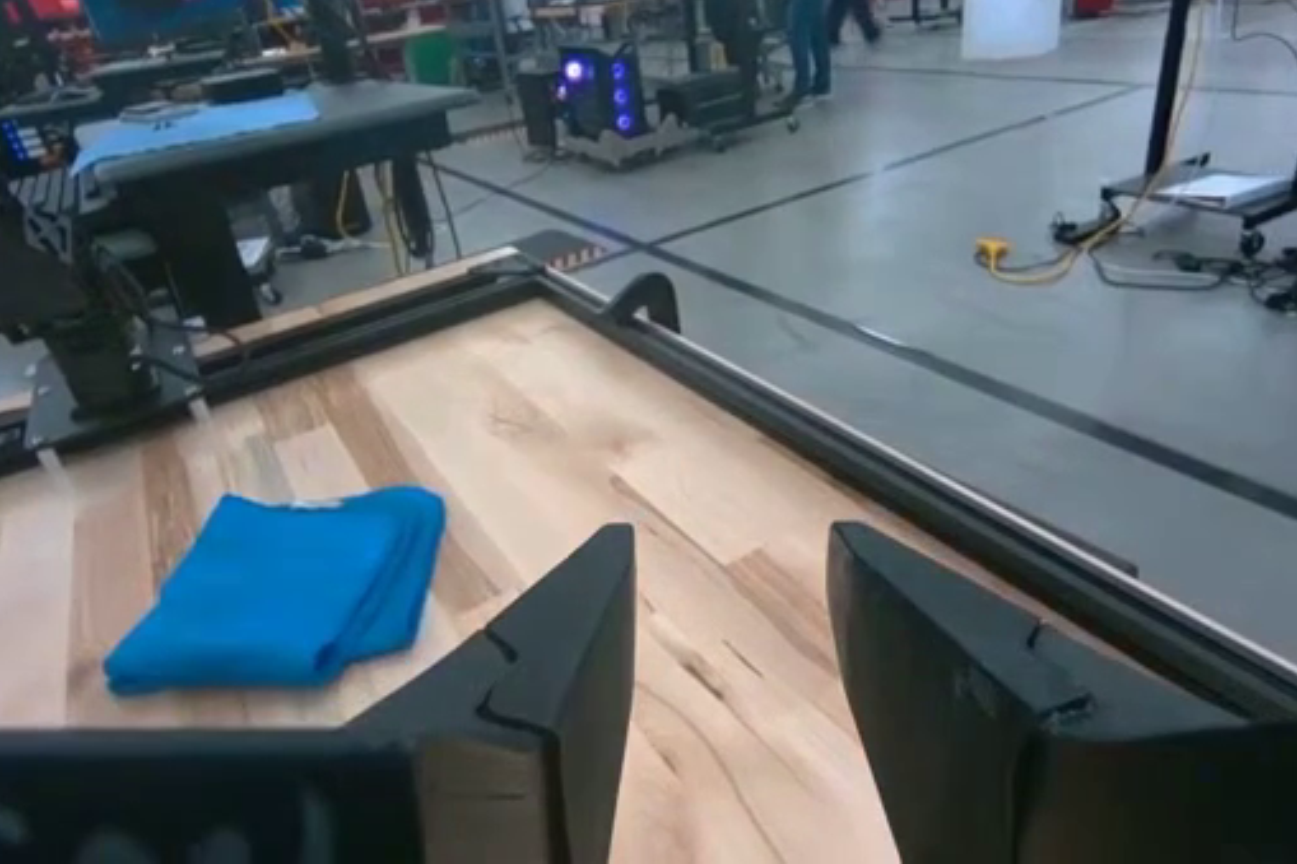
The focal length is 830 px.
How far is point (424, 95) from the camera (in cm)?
115.2
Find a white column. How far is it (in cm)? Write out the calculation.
Location: (1015, 21)
Endpoints: (964, 2), (1061, 2)
Span in pixels = 1061 − 964 = 97 px
Real span ≈ 62.2 cm
Depth = focal length × real span ÷ span in pixels = 830 × 62.2 ÷ 97 = 532.2 cm
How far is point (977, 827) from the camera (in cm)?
6.8
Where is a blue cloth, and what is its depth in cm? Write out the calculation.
Location: (177, 136)
Endpoints: (80, 151), (309, 99)
Span in pixels = √((309 − 80)² + (151 − 99)²) = 235 px
Real span ≈ 30.9 cm
Depth = focal length × real span ÷ span in pixels = 830 × 30.9 ÷ 235 = 109.1 cm
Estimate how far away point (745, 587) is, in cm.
41.9
